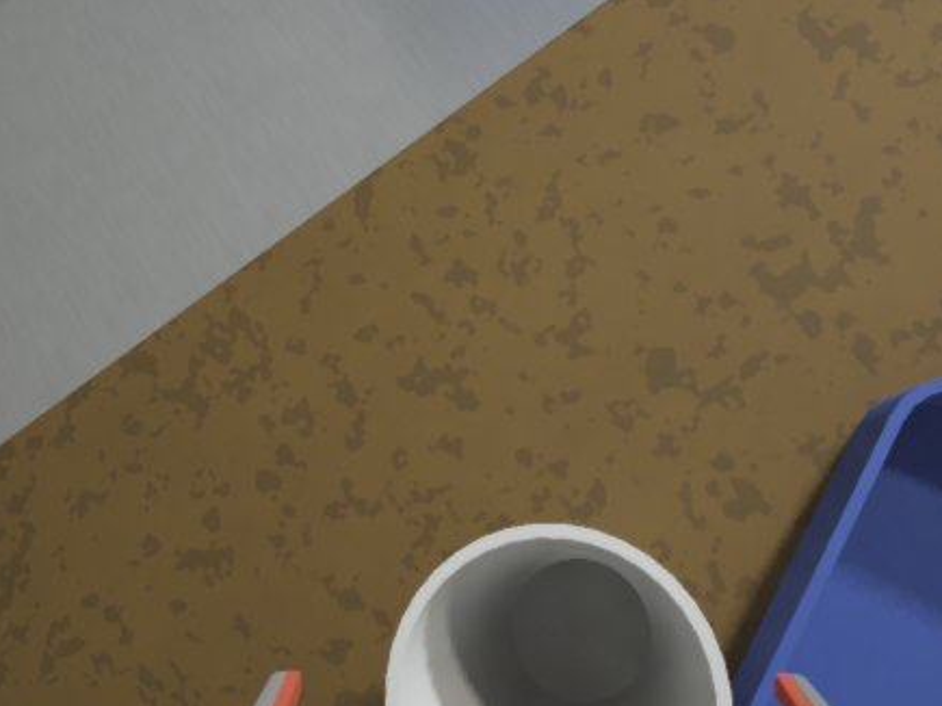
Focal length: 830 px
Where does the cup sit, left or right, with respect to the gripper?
Right

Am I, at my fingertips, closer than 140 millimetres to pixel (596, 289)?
Nope

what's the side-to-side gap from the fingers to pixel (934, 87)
153 millimetres to the right

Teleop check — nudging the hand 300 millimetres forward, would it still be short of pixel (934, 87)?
Nope

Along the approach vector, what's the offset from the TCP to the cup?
126 millimetres

